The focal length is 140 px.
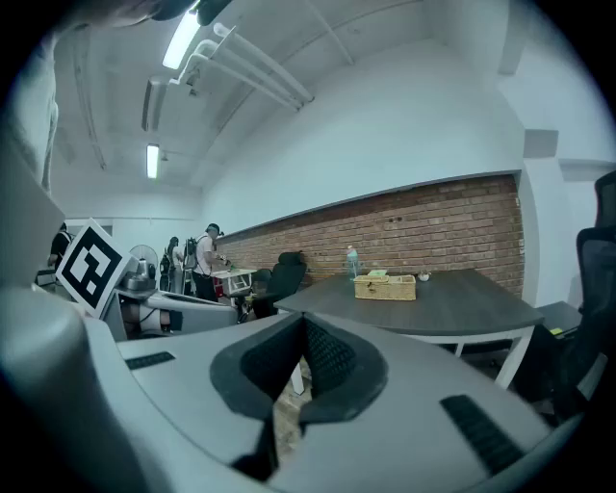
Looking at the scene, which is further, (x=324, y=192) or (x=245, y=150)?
(x=245, y=150)

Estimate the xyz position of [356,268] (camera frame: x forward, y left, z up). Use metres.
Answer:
(1.120, -0.393, -0.200)

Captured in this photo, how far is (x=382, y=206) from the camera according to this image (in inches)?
45.33

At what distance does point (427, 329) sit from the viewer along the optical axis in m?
0.357

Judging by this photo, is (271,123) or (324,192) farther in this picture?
(271,123)

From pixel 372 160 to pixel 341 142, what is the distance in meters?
0.373

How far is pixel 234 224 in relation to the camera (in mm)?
2441

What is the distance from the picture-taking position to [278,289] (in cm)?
149.2

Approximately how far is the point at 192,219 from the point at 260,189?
3.152 metres

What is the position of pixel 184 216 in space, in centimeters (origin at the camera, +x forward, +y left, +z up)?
(340.0, 352.2, 77.3)

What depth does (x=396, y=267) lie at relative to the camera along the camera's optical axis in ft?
3.613

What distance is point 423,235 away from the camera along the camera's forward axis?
963 millimetres

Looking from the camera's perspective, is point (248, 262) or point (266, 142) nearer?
point (266, 142)

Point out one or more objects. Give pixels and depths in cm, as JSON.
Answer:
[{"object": "wicker box", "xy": [385, 286], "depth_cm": 65.5}]

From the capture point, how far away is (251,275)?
220.8cm

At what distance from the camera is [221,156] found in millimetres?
2647

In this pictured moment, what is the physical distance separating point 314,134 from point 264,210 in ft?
3.669

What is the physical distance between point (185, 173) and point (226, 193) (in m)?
1.799
